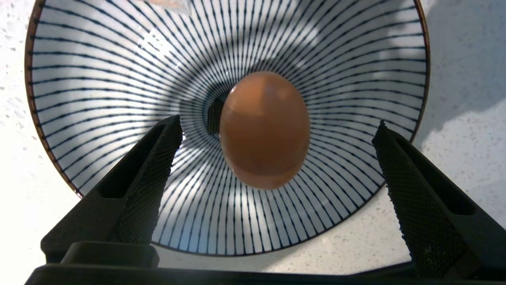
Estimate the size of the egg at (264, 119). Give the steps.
Physical size ≈ 5.7 cm
Edges: (264, 71), (264, 189)
Size in the image = 189 − 71 = 118 px
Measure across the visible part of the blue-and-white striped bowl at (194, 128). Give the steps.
Physical size ≈ 18.3 cm
Edges: (36, 128), (417, 128)
Size in the image = 417 − 36 = 381 px
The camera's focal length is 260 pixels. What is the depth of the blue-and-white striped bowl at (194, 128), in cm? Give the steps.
Depth = focal length × physical size ÷ size in the image = 260 × 18.3 ÷ 381 = 12.5 cm
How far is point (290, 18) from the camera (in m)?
0.12
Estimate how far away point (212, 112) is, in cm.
14.1
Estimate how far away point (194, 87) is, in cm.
13.3
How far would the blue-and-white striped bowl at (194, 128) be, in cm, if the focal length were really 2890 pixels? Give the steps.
Depth = focal length × physical size ÷ size in the image = 2890 × 18.3 ÷ 381 = 138.8 cm
